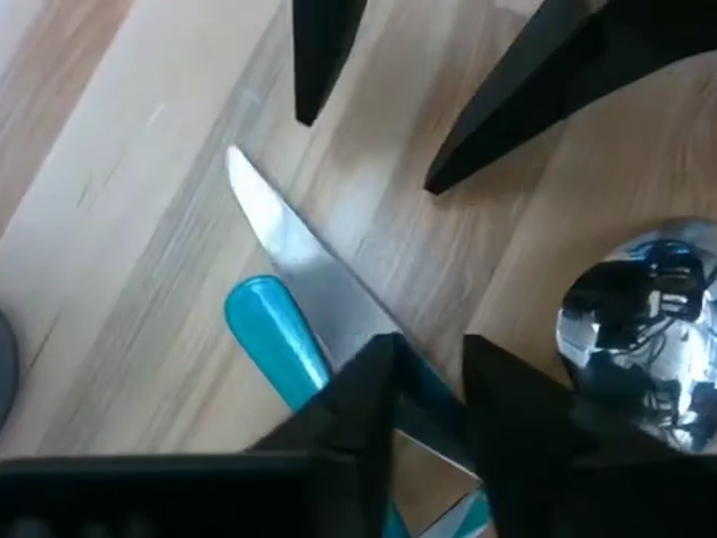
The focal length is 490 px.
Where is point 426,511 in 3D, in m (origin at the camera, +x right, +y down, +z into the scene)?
(0.016, 0.056, 0.109)

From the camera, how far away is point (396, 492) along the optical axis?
11.1 cm

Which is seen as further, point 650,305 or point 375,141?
point 375,141

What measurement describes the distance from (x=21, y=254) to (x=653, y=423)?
6.41 inches

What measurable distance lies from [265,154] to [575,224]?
80 mm

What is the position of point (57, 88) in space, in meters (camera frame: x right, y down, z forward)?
(-0.088, -0.053, 0.146)

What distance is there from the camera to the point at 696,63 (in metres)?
0.109

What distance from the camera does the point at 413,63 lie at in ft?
0.407

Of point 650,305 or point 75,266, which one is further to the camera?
point 75,266

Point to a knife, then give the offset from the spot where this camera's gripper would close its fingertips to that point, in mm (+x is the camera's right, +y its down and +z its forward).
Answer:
(299, 245), offset (-31, -26, 15)

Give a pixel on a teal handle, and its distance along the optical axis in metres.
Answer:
(275, 342), 0.120 metres

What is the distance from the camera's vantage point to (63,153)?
143 millimetres

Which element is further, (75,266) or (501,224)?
(75,266)

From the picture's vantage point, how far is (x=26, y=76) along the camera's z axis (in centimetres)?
14.9

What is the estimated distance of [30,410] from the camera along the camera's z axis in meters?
0.134

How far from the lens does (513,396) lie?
0.241 ft

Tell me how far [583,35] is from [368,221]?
0.204 ft

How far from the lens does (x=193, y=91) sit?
136 millimetres
